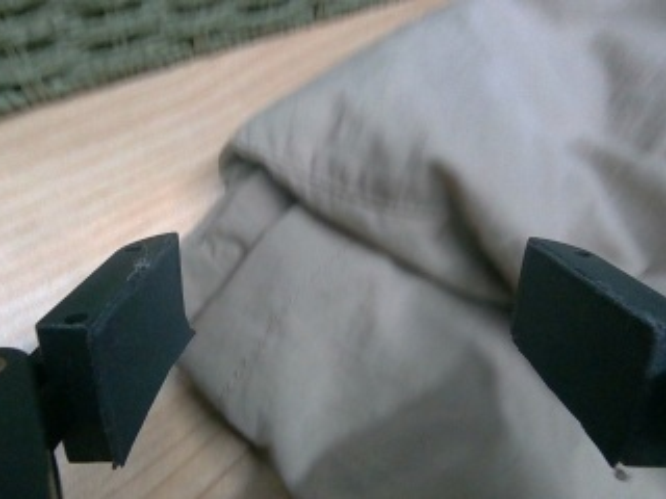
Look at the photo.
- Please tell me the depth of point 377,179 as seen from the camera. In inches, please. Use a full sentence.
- From the viewpoint of this photo, point 377,179 is 4.3 in away.
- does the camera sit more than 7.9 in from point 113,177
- No.
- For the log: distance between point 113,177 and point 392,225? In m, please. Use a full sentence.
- Measured in 3D, the distance from point 113,177 to point 392,225 is 0.084 m.
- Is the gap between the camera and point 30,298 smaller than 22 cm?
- Yes.
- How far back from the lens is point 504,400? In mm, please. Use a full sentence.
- Looking through the camera, point 504,400 is about 98 mm away.
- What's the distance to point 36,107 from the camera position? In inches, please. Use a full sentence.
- In this image, the depth of point 36,107 is roughly 5.4 in.
